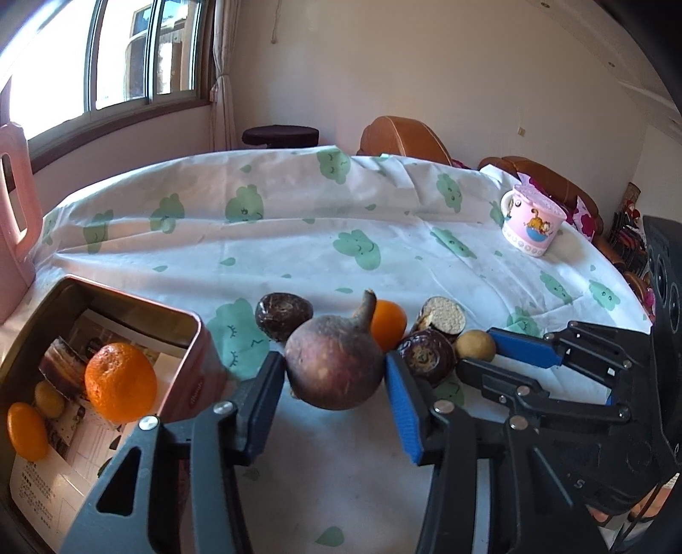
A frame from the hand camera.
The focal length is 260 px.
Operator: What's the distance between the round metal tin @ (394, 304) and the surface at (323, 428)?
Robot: Not in the image.
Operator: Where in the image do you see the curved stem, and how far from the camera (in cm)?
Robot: (366, 309), 12.9 cm
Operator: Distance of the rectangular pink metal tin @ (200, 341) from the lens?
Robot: Approx. 10.6 cm.
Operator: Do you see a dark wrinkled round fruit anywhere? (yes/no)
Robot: Yes.
